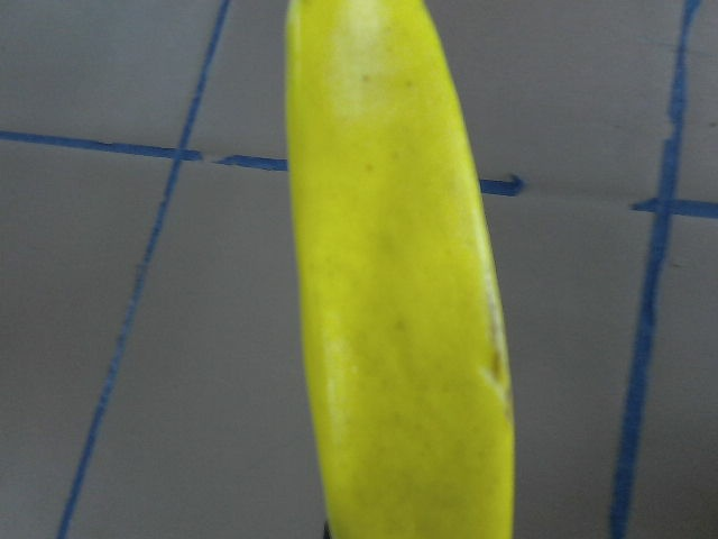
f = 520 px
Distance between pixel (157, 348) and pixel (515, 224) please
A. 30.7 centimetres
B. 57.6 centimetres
A

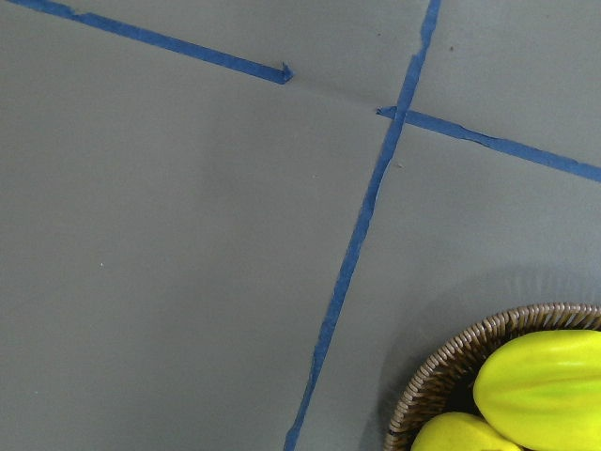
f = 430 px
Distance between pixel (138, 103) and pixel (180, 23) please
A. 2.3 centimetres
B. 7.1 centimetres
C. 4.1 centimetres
B

